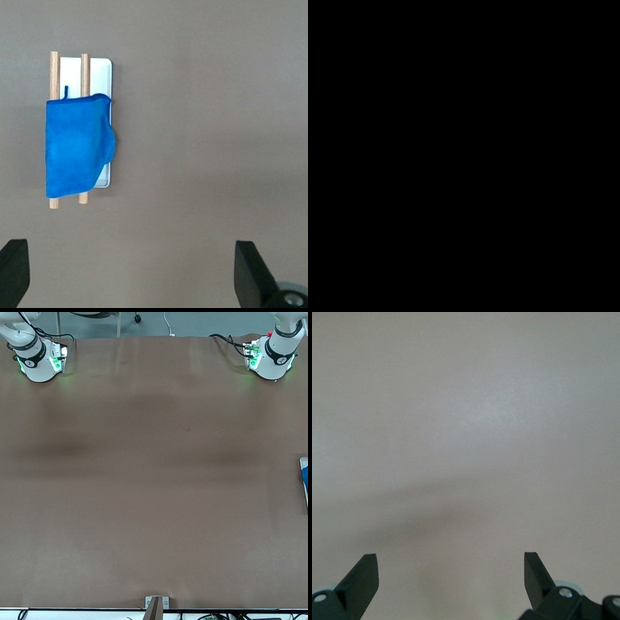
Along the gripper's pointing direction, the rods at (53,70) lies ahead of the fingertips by 14.8 in.
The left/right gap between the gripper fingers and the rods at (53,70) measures 5.6 in left.
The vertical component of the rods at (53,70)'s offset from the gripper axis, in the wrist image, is 4.7 in up.
